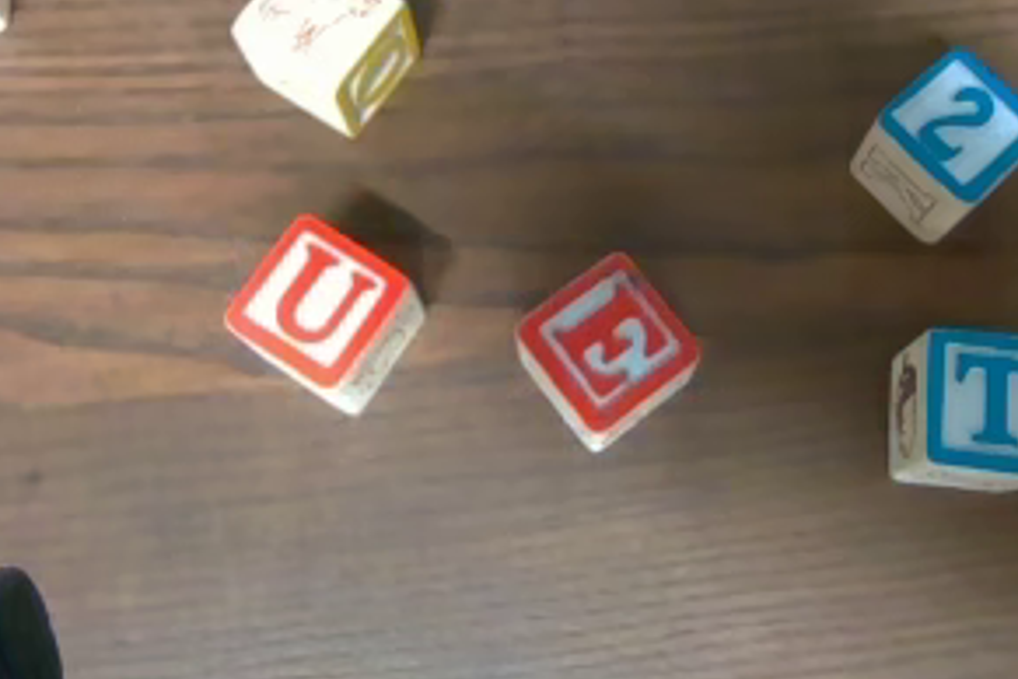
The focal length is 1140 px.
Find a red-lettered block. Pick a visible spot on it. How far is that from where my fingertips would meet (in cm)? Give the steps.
Where the fingertips would meet: at (605, 660), depth: about 9.5 cm
Red-lettered block: at (606, 348), depth: about 24.3 cm
Ahead = object depth - fingertip depth = 24.3 - 9.5 = 14.8 cm
Right of the fingertips: about 0.0 cm
Down from the fingertips: about -1.2 cm
Total distance = sqrt(ahead^2 + right^2 + down^2) = sqrt(14.8^2 + 0.0^2 + (-1.2)^2) = 14.8 cm
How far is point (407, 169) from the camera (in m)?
0.29
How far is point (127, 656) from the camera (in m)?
0.25
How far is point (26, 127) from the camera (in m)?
0.29
